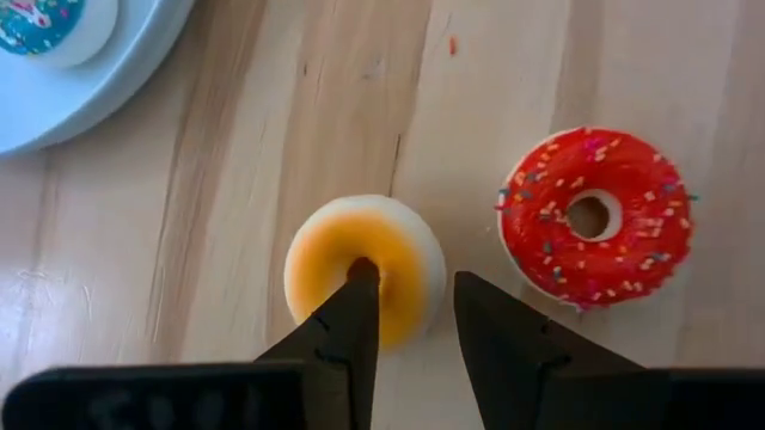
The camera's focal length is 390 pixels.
Could you check if the orange donut located at (365, 226) is to the left or right of the light blue plate located at (56, 102) in this image?
[A] right [B] left
Answer:
A
Is the tiny red donut located at (601, 270) located up or down from the light blue plate located at (56, 102), as seen in the picture?
[A] up [B] down
Answer:
B
Versus the tiny red donut located at (601, 270), is the light blue plate located at (56, 102) further right or further left in the image?
[A] right [B] left
Answer:
B
Suppose the fingers open to 0.08 m. Is the tiny red donut located at (601, 270) narrow enough to slip between them?
[A] No [B] Yes
Answer:
B
